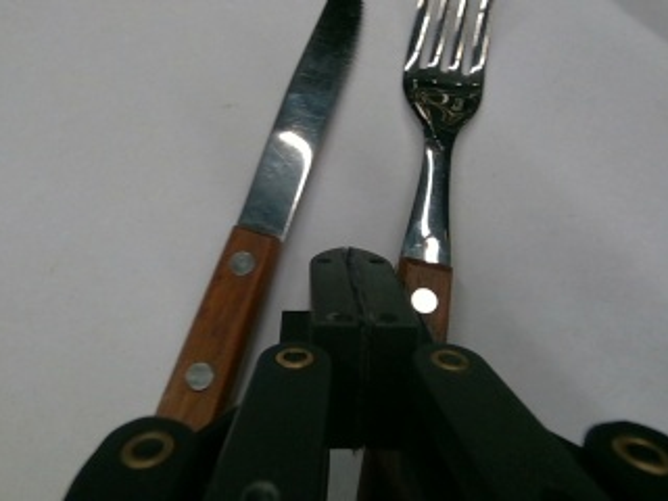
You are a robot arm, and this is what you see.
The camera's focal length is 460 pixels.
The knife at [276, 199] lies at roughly 11.8 cm from the camera.
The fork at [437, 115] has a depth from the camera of 13.3 cm.
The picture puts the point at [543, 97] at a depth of 13.9 cm.
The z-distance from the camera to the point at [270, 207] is 11.6 cm.
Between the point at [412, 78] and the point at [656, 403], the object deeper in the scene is the point at [412, 78].
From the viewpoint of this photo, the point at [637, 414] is 10.6 cm away.
